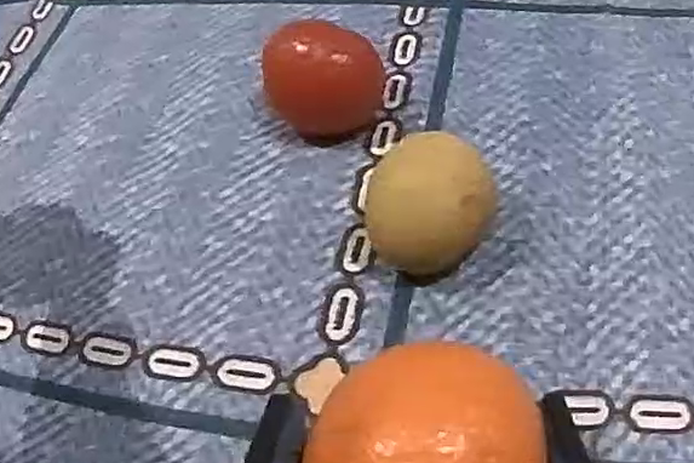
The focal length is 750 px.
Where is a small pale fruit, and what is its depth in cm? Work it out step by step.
Position in the image: (428, 204)
Edge pixels: (375, 256), (479, 152)
Size in the image = sqrt((479 - 375)^2 + (256 - 152)^2) = 147 px
True size: about 2.8 cm
Depth = focal length * true size / size in the image = 750 * 2.8 / 147 = 14.3 cm
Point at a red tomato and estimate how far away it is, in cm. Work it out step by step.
Position in the image: (322, 76)
Edge pixels: (323, 19), (323, 144)
Size in the image = 144 - 19 = 125 px
True size: about 2.9 cm
Depth = focal length * true size / size in the image = 750 * 2.9 / 125 = 17.4 cm
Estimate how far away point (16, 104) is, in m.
0.196
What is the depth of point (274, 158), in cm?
17.5
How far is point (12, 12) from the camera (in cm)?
22.4
